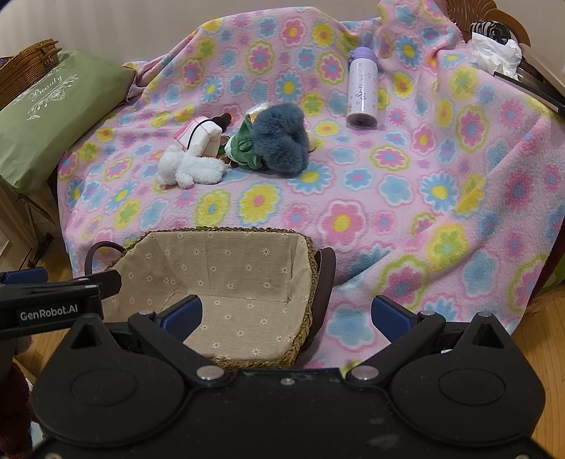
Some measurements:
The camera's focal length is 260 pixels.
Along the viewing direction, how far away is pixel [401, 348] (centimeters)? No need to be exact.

Roughly 7 centimeters from the viewpoint.

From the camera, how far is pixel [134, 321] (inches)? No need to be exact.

Roughly 3 inches from the viewpoint.

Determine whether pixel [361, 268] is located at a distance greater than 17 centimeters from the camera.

yes

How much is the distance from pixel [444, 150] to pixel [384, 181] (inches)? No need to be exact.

~5 inches

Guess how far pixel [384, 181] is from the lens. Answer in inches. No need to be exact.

I'd estimate 14 inches.

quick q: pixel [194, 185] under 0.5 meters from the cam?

yes

